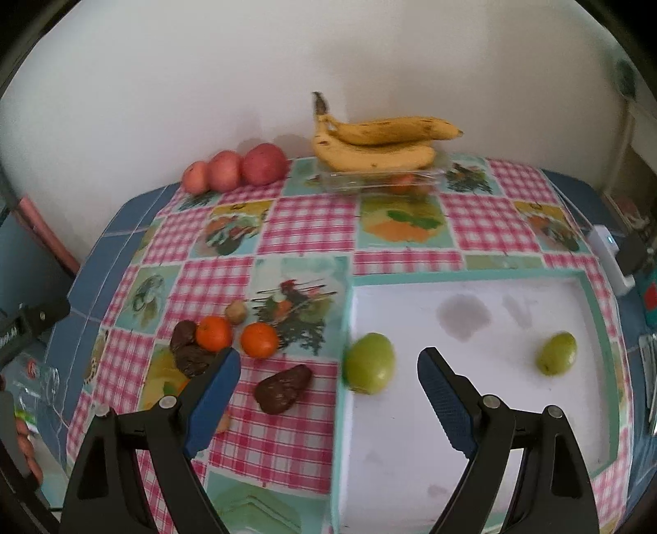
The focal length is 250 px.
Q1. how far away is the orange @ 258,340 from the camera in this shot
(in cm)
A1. 22.0 centimetres

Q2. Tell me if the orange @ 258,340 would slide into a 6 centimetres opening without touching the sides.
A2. yes

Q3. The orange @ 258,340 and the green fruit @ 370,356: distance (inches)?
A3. 4.0 inches

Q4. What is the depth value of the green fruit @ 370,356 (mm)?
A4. 185 millimetres

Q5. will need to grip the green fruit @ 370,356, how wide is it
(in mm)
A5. 40 millimetres

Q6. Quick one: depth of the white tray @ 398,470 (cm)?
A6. 15.7 centimetres

